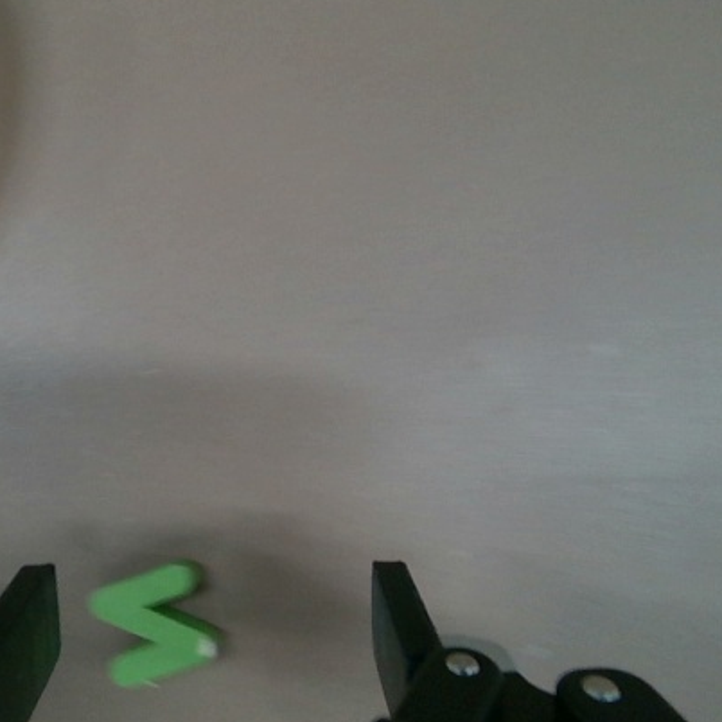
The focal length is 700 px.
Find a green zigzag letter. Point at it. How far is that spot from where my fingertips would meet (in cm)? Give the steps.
Where the fingertips would meet: at (213, 588), depth ≈ 16.4 cm
Green zigzag letter: at (155, 624), depth ≈ 20.7 cm
Ahead = object depth - fingertip depth = 20.7 - 16.4 = 4.3 cm
Right of the fingertips ≈ -2.0 cm
Down from the fingertips ≈ 2.7 cm
Total distance = √(ahead² + right² + down²) = √(4.3² + (-2.0)² + 2.7²) = 5.5 cm
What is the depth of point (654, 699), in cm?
10.0
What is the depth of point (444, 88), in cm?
22.6
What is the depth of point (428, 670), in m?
0.11
